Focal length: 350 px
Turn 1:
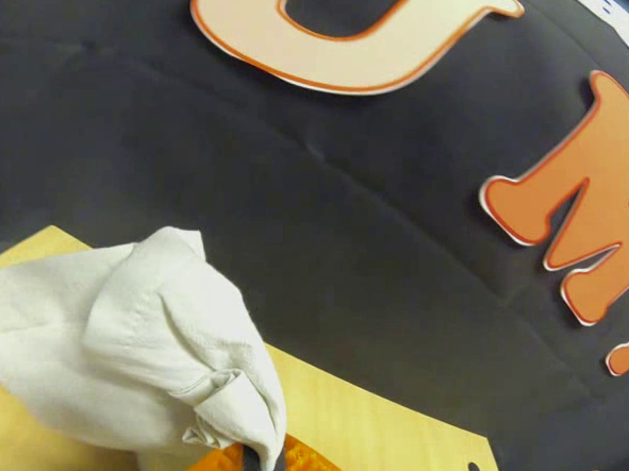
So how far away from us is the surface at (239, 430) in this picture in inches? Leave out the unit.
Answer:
4.0
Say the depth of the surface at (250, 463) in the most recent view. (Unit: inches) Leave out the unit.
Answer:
3.8
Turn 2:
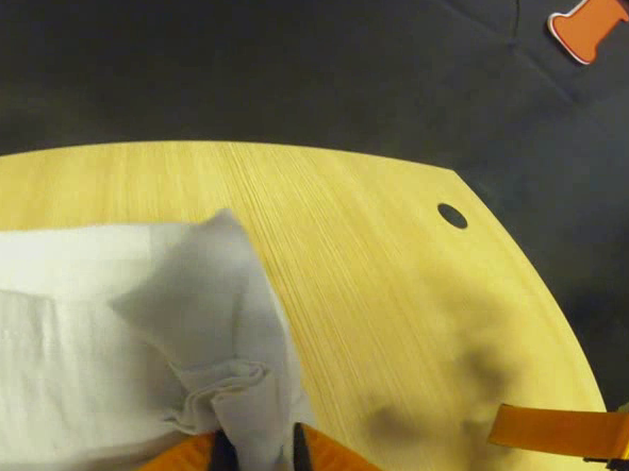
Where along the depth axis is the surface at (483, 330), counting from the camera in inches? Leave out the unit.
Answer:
11.6
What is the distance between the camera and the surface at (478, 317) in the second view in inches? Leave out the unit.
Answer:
12.0
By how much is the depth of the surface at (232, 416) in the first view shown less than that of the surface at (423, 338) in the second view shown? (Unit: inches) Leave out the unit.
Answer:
6.7
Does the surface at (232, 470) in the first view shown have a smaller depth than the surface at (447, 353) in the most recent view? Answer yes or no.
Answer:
yes
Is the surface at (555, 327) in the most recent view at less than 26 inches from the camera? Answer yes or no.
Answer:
yes
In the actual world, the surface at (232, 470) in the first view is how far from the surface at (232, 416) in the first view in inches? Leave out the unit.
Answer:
0.9
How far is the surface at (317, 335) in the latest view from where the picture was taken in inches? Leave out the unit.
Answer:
10.1
